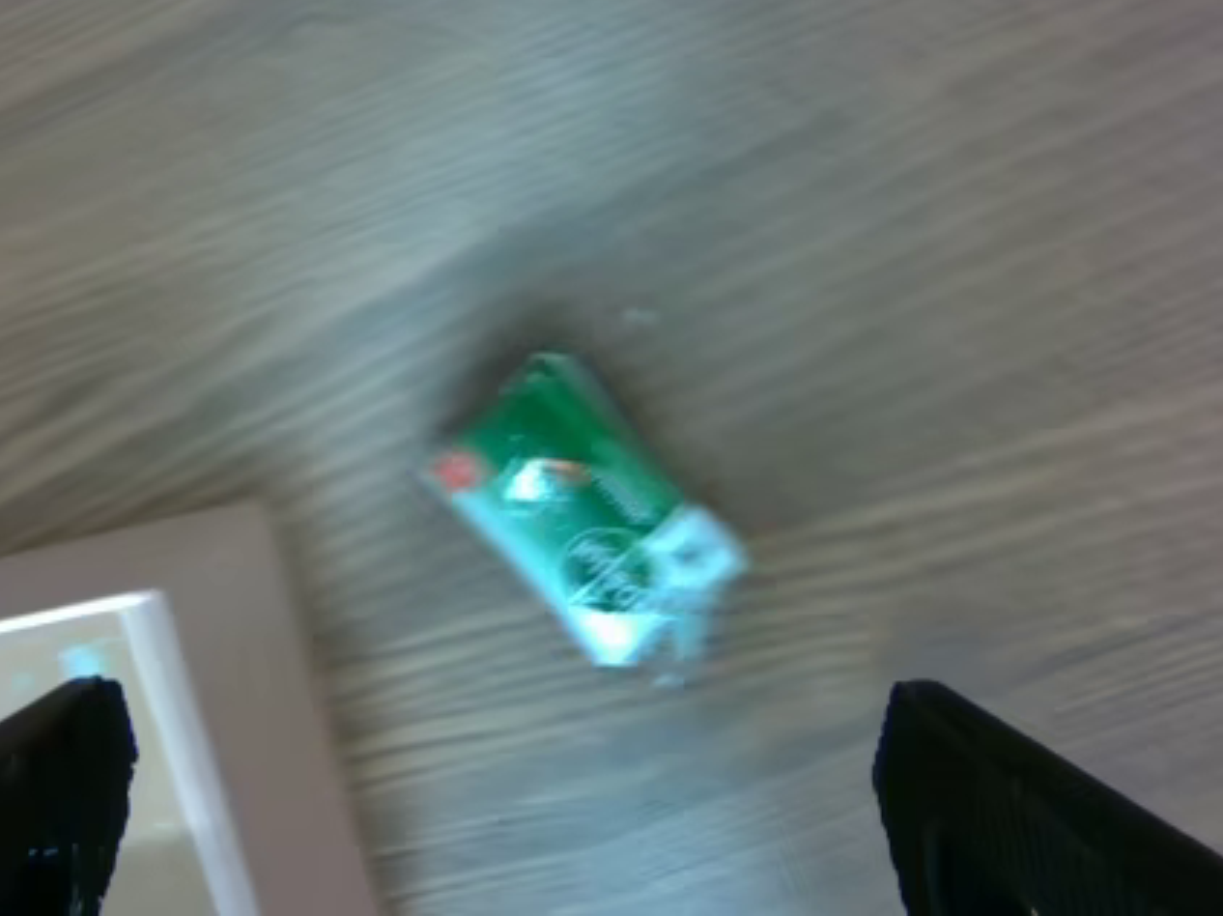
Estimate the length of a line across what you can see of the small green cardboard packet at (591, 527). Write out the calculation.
Actual span ≈ 5.3 cm
Endpoints: (531, 584), (659, 466)
Span in pixels = sqrt((659 - 531)^2 + (584 - 466)^2) = 174 px
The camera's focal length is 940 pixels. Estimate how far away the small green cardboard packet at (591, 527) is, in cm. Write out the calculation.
Distance = focal length * actual span / span in pixels = 940 * 5.3 / 174 = 28.6 cm
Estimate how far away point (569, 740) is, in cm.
32.3
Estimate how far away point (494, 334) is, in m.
0.307
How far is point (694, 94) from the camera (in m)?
0.294
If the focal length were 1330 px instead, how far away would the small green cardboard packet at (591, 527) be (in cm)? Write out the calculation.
Distance = focal length * actual span / span in pixels = 1330 * 5.3 / 174 = 40.5 cm
